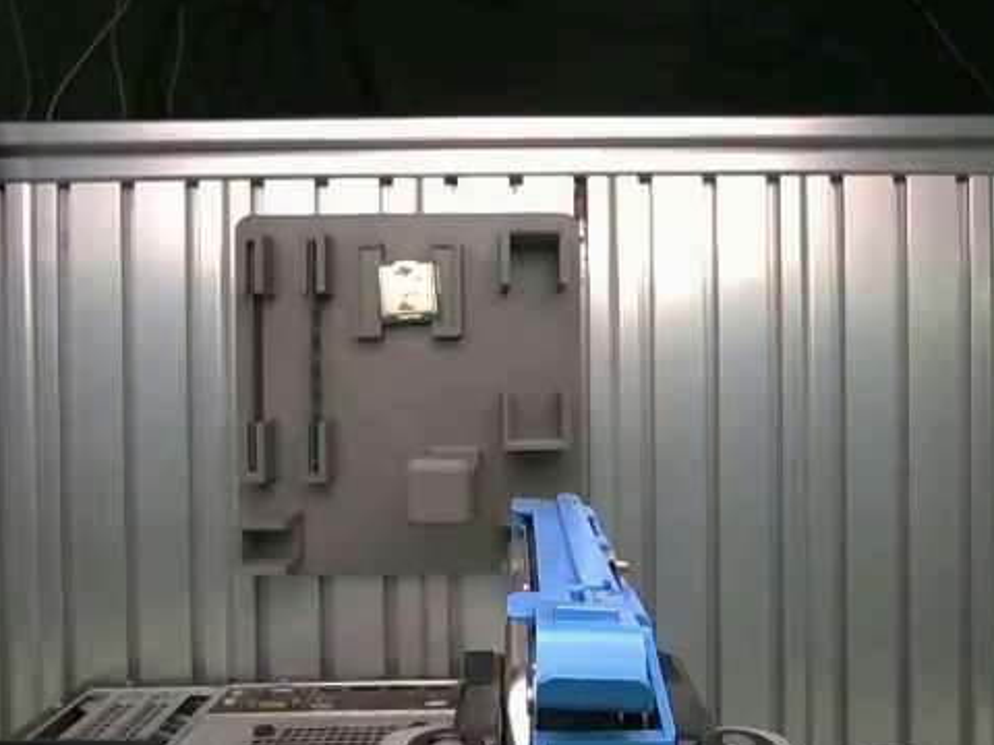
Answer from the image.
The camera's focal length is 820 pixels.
From this photo, how wide is the grey holder plate?
Answer: 8.1 in.
